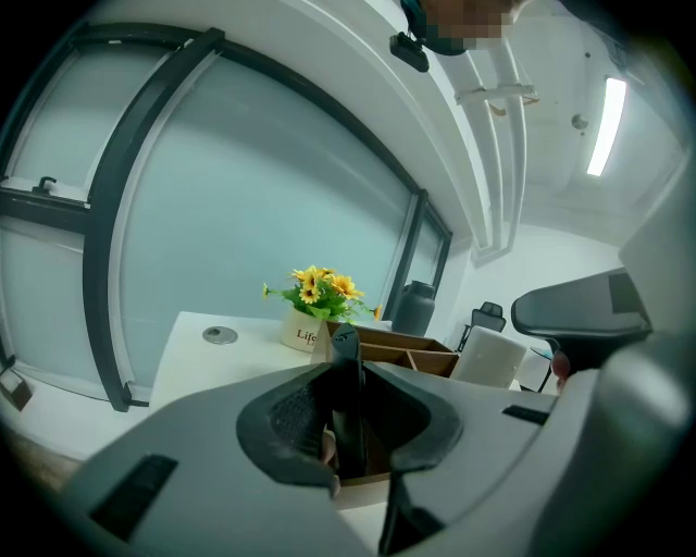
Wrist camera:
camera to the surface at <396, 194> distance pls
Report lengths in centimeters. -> roughly 112.0 cm
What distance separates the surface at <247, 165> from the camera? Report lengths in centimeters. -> roughly 53.4 cm
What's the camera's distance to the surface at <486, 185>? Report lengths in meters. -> roughly 1.078 m
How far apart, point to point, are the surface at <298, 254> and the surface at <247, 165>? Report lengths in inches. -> roughly 18.0 in
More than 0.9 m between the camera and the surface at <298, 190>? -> no
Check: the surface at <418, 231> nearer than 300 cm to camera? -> yes
